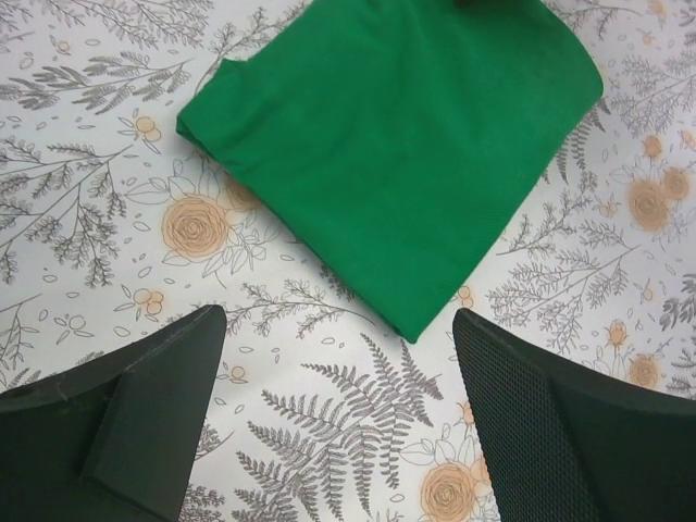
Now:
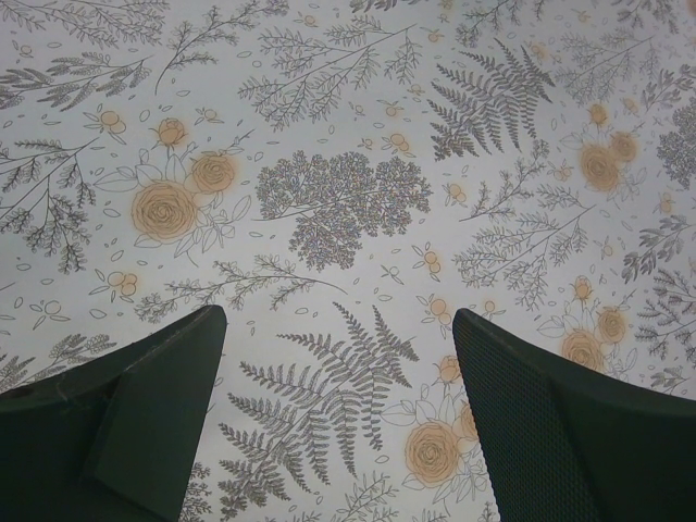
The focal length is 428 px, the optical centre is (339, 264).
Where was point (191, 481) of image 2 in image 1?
[206, 507]
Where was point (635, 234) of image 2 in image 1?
[678, 278]
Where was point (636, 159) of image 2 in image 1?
[688, 197]
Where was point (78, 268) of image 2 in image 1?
[105, 282]
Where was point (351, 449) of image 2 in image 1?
[367, 486]
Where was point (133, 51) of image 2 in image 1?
[173, 53]
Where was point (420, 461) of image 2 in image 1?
[435, 502]
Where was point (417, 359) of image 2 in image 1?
[441, 397]
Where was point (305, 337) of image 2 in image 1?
[329, 368]
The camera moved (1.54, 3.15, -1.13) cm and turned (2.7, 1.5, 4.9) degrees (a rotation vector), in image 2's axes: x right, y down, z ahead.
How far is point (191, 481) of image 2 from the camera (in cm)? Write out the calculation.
In image 1: (206, 507)
Lens distortion: small
Without the rotation = (206, 507) rotated by (-2.7, -1.5, -4.9) degrees = (213, 548)
Shift in y = 548 - 481 = 67 px
Pixels from centre = 548 - 264 = 284 px
Depth = (focal length * move down - pixels from centre * move ahead) / shift = (428 * 3.15 - 284 * (-1.13)) / 67 = (1348.2 - (-320.92)) / 67 = 1669.12 / 67 = 24.9 cm
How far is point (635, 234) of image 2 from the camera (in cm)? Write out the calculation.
In image 1: (678, 278)
Lens distortion: small
Without the rotation = (678, 278) rotated by (-2.7, -1.5, -4.9) degrees = (661, 270)
Shift in y = 270 - 234 = 36 px
Pixels from centre = 270 - 264 = 6 px
Depth = (focal length * move down - pixels from centre * move ahead) / shift = (428 * 3.15 - 6 * (-1.13)) / 36 = (1348.2 - (-6.78)) / 36 = 1354.98 / 36 = 37.6 cm
